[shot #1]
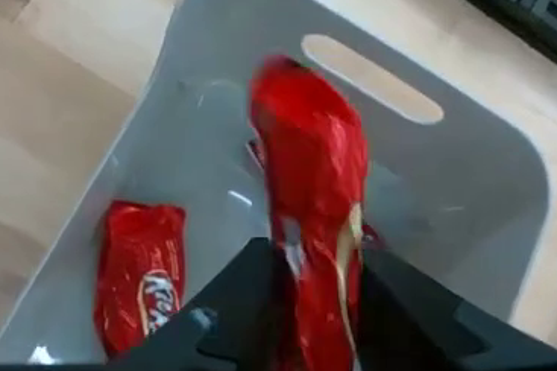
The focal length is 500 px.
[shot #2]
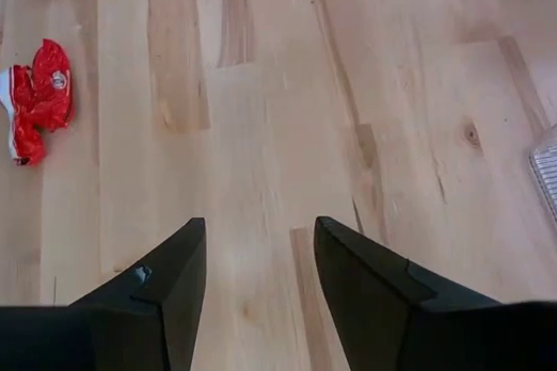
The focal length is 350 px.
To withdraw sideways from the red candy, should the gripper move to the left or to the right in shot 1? right
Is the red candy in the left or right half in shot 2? left
